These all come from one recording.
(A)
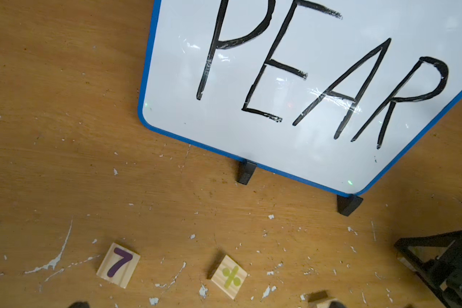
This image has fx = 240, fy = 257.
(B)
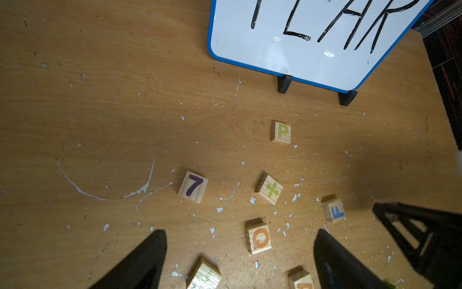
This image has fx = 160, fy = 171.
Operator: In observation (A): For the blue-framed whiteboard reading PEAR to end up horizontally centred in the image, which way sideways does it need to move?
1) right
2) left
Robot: 2
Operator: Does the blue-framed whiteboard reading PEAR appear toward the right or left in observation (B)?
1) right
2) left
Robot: 1
